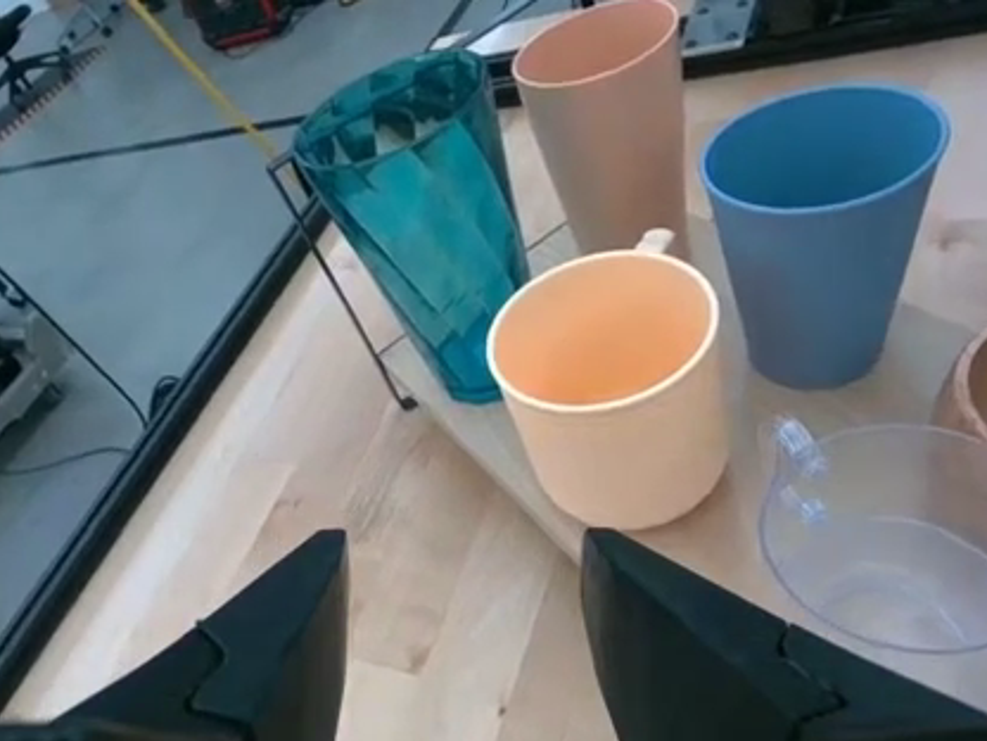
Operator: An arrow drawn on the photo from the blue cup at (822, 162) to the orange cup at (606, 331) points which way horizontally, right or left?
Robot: Left
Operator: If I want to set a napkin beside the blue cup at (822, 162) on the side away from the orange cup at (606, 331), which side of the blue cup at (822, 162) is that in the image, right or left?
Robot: Right
